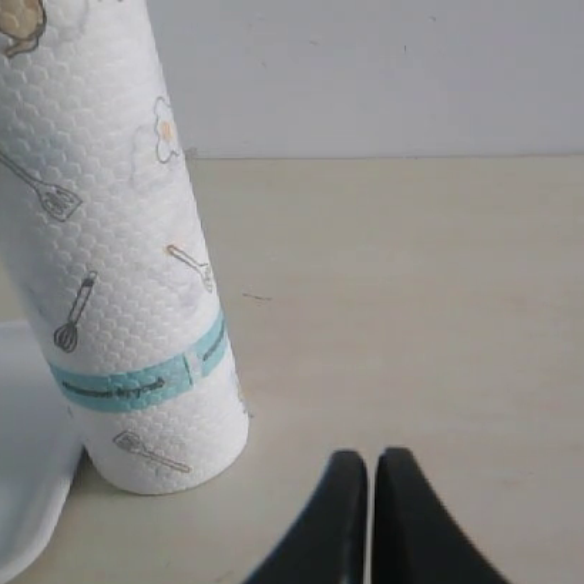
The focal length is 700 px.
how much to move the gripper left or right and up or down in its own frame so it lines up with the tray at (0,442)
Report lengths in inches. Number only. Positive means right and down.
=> -7.7, 4.9
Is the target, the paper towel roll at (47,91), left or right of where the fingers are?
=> left
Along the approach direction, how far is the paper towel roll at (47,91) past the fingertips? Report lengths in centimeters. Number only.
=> 14.0
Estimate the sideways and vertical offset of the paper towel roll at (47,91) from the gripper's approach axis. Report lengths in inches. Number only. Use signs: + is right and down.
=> -4.1, -2.3
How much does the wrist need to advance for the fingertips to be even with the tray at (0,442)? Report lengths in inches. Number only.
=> 9.0
